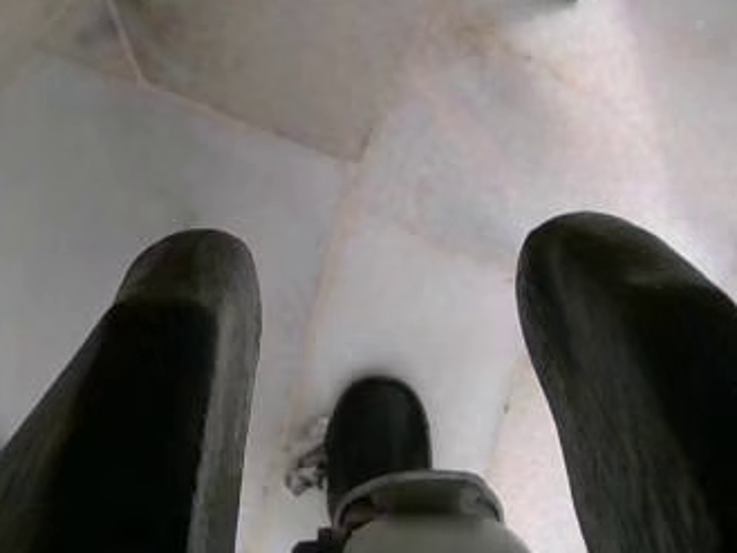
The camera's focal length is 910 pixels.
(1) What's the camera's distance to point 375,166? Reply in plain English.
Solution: Estimated at 25.8 inches.
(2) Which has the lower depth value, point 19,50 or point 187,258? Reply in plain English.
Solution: Point 187,258 is closer to the camera.
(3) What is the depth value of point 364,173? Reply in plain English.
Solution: Close to 25.8 inches.
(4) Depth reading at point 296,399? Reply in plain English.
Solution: 25.7 inches.
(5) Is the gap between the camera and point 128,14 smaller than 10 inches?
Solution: nope
